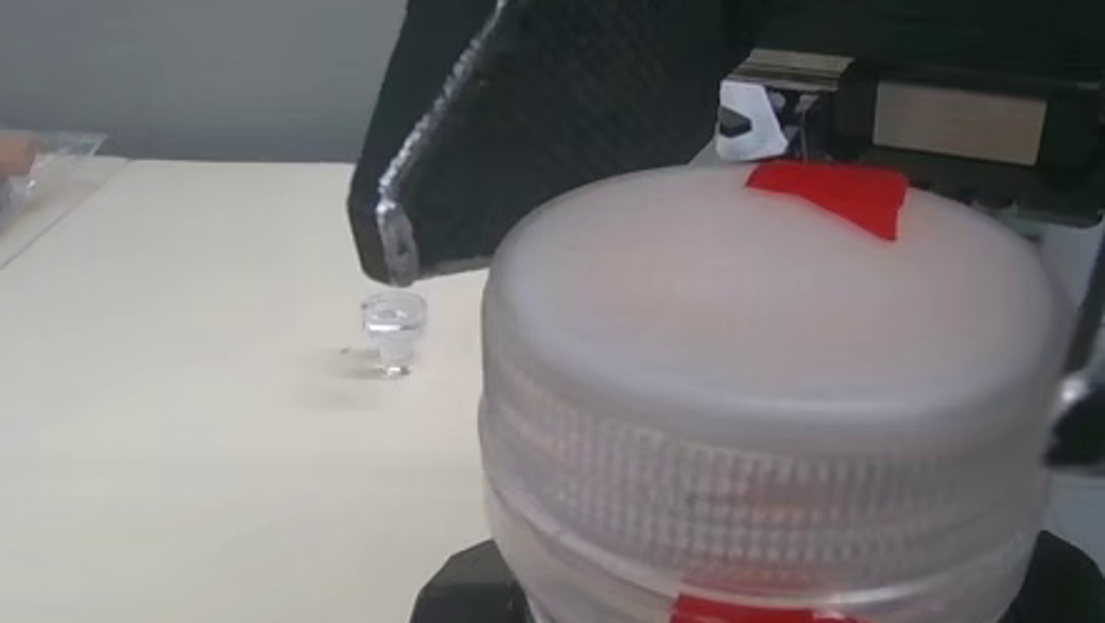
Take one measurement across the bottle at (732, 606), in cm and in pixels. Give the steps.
True size ~ 2.9 cm
Endpoints: (531, 606), (1003, 606)
Size in the image = 1003 - 531 = 472 px
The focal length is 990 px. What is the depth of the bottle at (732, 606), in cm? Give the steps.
Depth = focal length * true size / size in the image = 990 * 2.9 / 472 = 6.1 cm
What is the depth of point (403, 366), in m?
0.43
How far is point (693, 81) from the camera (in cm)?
9.5
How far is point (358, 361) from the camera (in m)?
0.43
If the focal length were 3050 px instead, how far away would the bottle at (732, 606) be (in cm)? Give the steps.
Depth = focal length * true size / size in the image = 3050 * 2.9 / 472 = 18.7 cm
